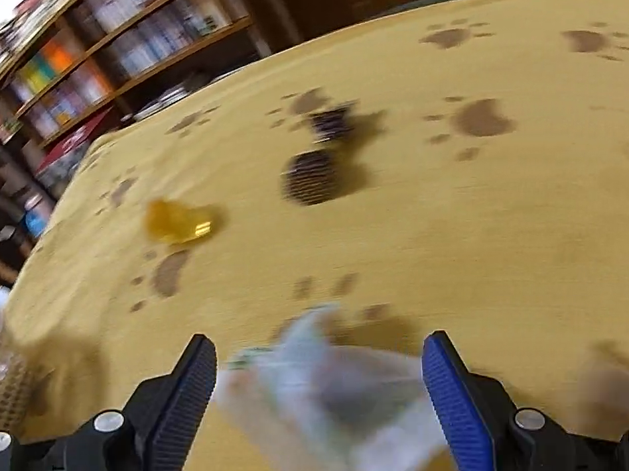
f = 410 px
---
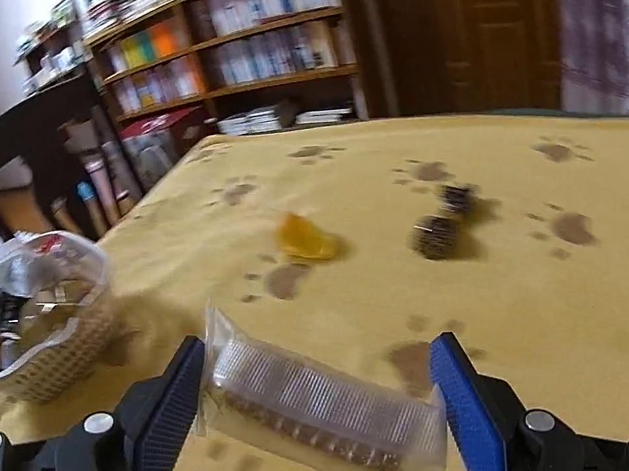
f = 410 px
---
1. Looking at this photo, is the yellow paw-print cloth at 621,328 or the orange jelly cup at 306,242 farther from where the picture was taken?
the orange jelly cup
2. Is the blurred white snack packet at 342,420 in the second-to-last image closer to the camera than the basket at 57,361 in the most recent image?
yep
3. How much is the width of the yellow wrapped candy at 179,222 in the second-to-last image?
1.3 inches
